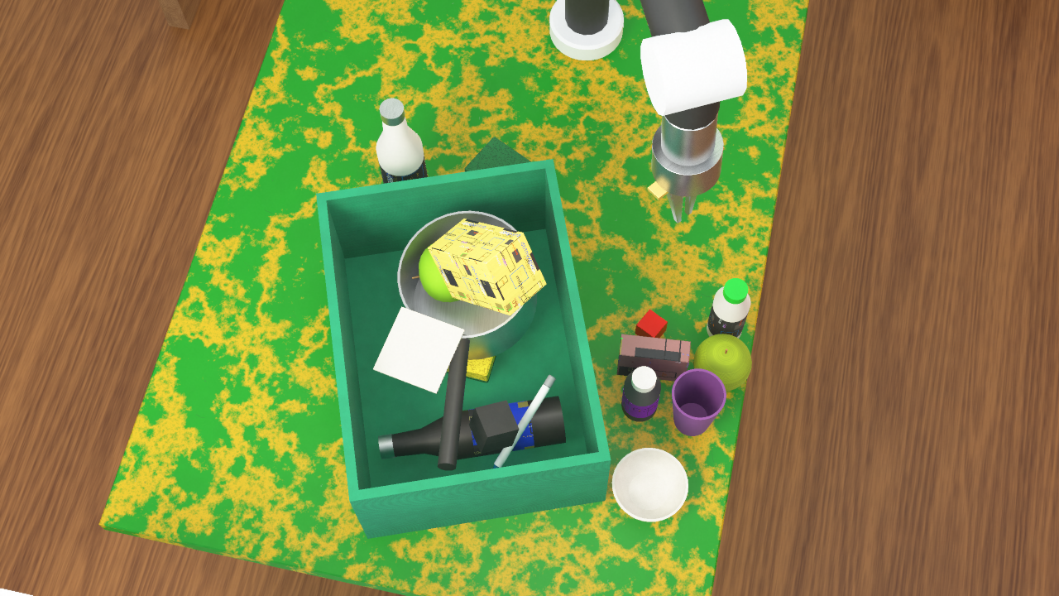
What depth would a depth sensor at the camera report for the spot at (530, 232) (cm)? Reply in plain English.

186 centimeters, roughly.

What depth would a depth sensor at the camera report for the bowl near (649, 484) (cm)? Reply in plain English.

171 centimeters, roughly.

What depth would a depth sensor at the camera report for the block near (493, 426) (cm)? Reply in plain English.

163 centimeters, roughly.

